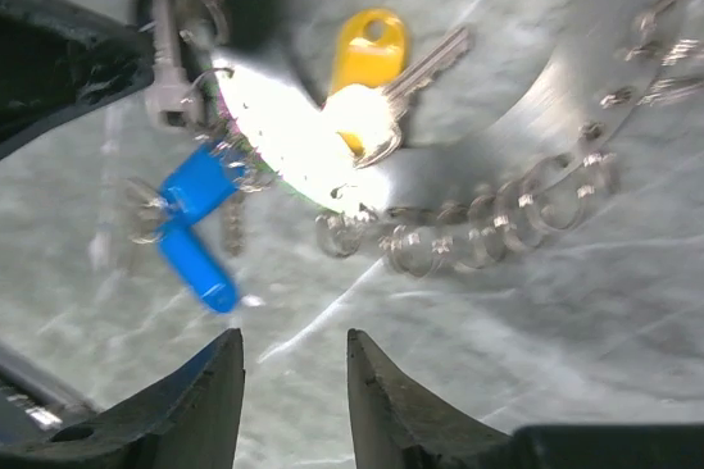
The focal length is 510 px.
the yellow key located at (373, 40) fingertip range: 10 centimeters.
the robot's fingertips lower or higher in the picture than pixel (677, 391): Higher.
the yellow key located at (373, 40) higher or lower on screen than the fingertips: Higher.
